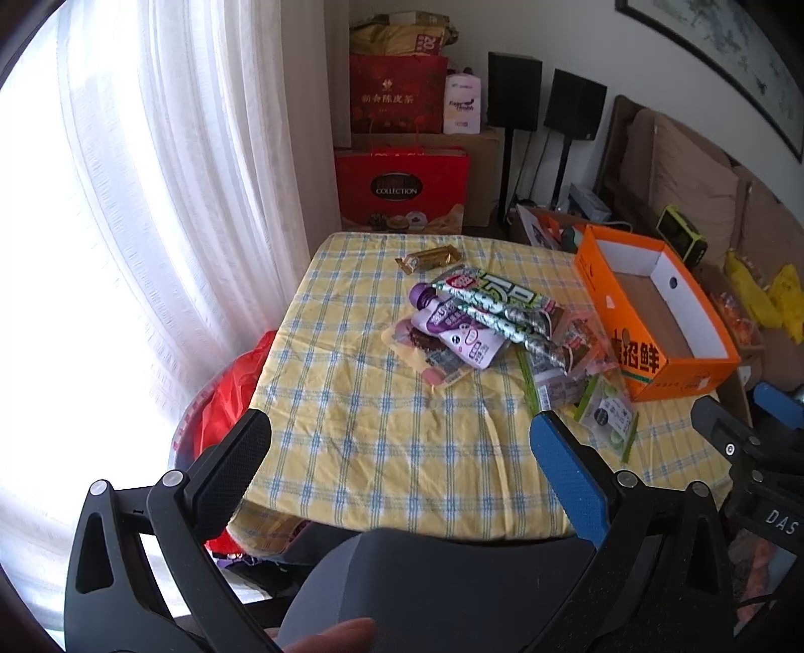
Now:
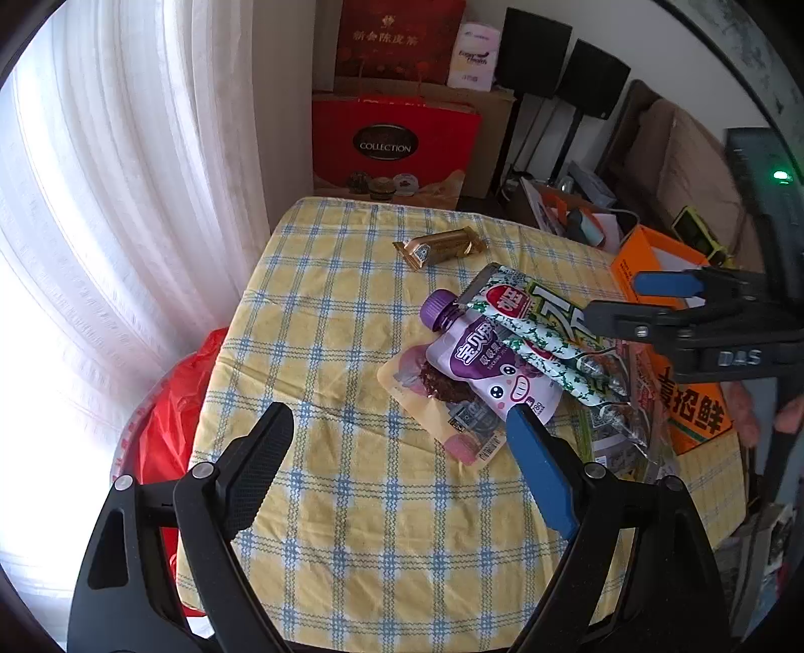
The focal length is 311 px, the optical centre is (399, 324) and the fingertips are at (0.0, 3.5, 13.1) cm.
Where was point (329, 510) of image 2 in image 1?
[344, 413]
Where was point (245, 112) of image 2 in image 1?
[289, 173]
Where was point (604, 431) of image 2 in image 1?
[542, 367]
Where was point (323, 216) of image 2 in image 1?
[348, 245]
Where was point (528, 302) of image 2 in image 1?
[476, 282]
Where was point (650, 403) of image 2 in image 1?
[580, 345]
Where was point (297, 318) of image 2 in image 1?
[331, 307]
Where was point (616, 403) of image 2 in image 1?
[539, 340]
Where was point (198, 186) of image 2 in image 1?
[260, 224]
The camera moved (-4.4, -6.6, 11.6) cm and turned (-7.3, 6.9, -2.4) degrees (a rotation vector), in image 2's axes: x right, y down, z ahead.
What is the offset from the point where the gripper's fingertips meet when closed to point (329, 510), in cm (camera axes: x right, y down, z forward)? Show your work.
Same point in image 1: (344, 413)
Lens distortion: too large to triangulate
Depth ≈ 15.7 cm
Right of the camera ≈ -4.1 cm
Down from the camera ≈ 11.0 cm
Offset = (right, down, depth) - fingertips = (-4.1, 11.0, 15.7) - (0.0, 3.5, 13.1) = (-4.1, 7.5, 2.6) cm
Is that point where the fingertips would close? no
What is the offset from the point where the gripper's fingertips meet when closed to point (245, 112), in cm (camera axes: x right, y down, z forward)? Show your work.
Same point in image 1: (289, 173)
Lens distortion: too large to triangulate
Depth ≈ 19.7 cm
Right of the camera ≈ -13.3 cm
Down from the camera ≈ -18.3 cm
Offset = (right, down, depth) - fingertips = (-13.3, -18.3, 19.7) - (0.0, 3.5, 13.1) = (-13.3, -21.8, 6.6) cm
Is that point where the fingertips would close? no
